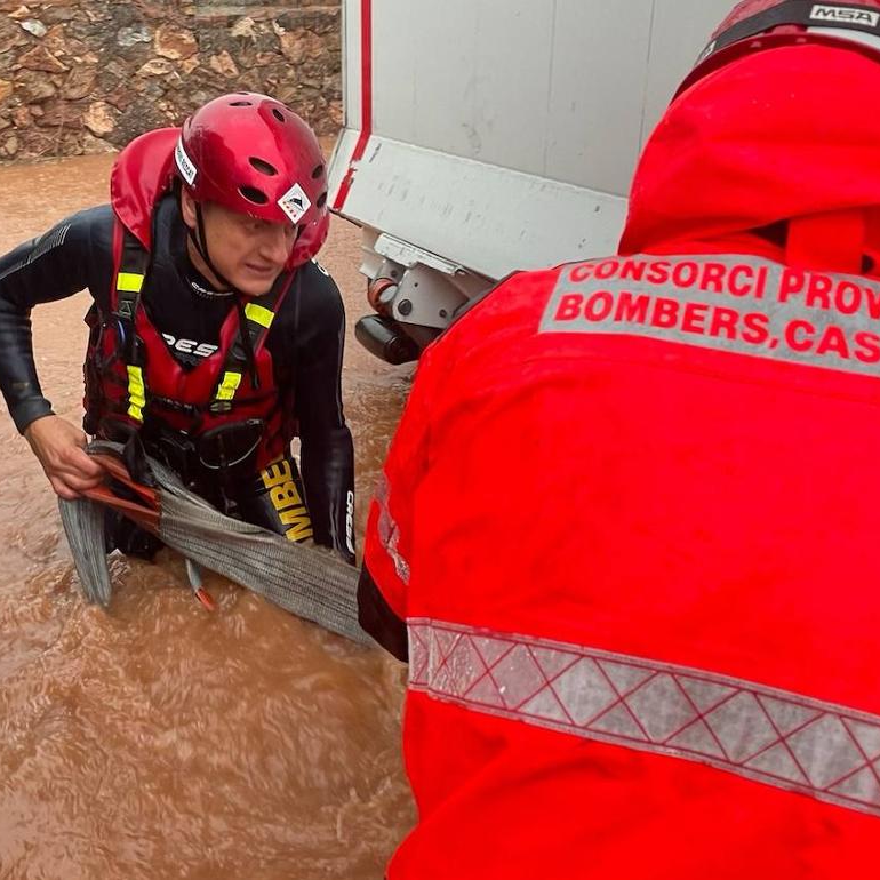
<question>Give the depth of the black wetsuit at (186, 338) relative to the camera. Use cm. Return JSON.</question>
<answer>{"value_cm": 217.3}</answer>
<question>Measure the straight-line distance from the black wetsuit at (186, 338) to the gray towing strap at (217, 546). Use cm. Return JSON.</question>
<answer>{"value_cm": 32.1}</answer>
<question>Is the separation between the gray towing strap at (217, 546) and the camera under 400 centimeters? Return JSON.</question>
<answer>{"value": true}</answer>
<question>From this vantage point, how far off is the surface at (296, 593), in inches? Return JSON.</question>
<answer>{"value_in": 87.0}</answer>
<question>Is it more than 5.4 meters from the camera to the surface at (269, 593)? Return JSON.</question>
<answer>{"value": false}</answer>
